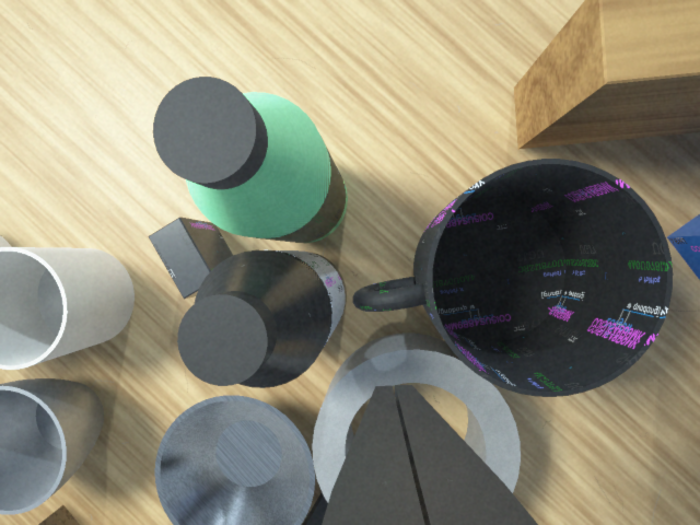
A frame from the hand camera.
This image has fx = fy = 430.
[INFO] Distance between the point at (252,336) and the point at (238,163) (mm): 55
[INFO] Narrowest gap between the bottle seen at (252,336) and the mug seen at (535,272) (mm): 8
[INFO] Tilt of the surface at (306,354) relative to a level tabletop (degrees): 60
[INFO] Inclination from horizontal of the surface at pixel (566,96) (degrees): 90
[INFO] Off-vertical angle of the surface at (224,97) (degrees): 90
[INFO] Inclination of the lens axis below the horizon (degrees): 86
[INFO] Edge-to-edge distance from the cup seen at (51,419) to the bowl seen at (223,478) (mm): 43
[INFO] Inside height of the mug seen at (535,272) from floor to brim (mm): 91
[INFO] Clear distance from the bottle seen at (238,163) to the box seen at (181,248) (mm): 31
